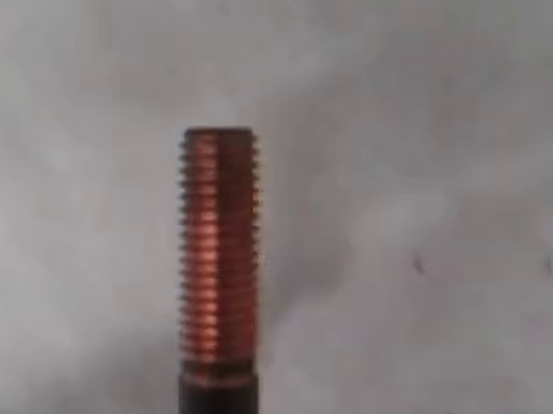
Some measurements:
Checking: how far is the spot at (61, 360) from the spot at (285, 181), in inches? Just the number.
1.7
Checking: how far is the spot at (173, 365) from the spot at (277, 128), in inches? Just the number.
1.6
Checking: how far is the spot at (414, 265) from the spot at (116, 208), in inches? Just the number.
1.9
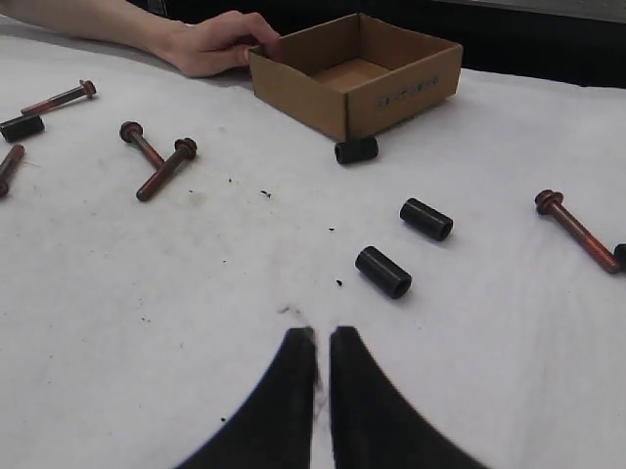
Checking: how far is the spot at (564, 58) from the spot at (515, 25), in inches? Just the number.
2.6
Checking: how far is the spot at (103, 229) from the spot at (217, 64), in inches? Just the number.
9.2
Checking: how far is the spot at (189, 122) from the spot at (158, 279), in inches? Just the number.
7.2
